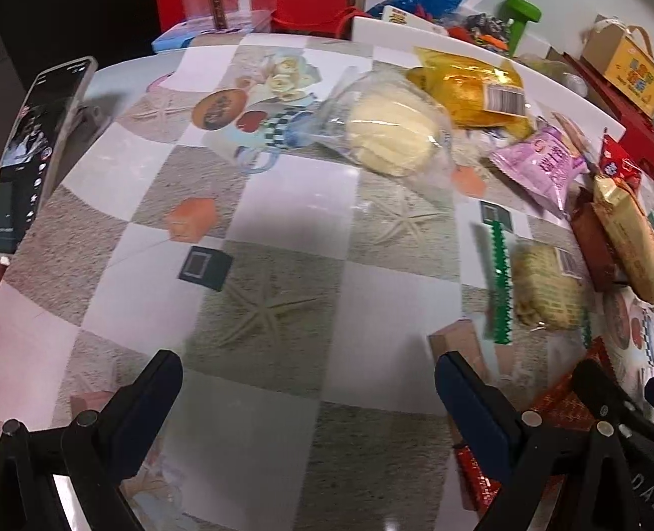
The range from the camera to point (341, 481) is 10.3 centimetres.
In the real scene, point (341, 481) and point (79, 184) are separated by 20.6 centimetres, point to point.
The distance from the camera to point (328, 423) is 11.4 centimetres.
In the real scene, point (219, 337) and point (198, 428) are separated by 4.1 centimetres, point to point.
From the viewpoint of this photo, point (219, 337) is 12.7 centimetres away.
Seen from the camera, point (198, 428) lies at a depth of 10.8 centimetres.
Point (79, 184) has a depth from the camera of 13.3 centimetres.
